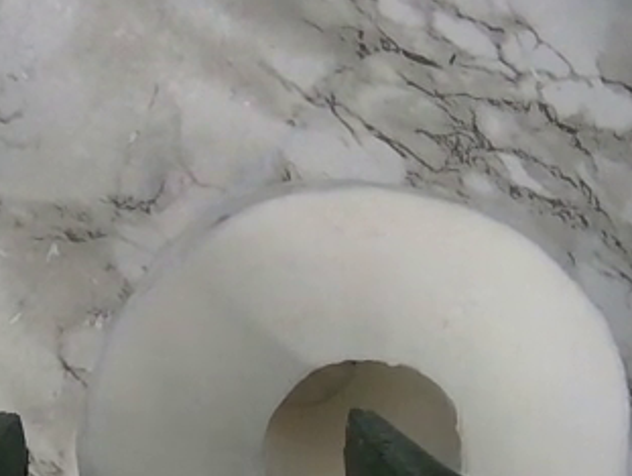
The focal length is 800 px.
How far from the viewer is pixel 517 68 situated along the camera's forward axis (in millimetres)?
278

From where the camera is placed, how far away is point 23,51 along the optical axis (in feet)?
0.838

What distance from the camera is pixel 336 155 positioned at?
0.271m

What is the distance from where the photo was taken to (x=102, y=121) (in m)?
0.260

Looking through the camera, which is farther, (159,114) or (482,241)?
(159,114)

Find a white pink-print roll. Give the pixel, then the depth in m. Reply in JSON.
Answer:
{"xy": [190, 420], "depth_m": 0.152}

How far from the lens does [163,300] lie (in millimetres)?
151

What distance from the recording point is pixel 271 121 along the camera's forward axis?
0.877 ft

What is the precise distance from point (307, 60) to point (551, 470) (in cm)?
15.7

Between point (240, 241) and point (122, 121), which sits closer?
point (240, 241)

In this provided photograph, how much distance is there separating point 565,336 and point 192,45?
15.8 cm

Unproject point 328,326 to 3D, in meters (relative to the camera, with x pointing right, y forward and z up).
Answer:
(0.002, 0.155, -0.017)

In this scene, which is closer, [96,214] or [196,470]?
[196,470]

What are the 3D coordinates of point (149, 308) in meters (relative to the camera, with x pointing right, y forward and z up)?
(-0.032, 0.151, -0.013)

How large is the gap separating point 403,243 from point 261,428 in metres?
0.045

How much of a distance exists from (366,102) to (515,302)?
12.7cm

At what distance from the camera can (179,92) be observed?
26.3cm

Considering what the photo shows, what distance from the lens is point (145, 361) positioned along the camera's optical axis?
15.1 cm
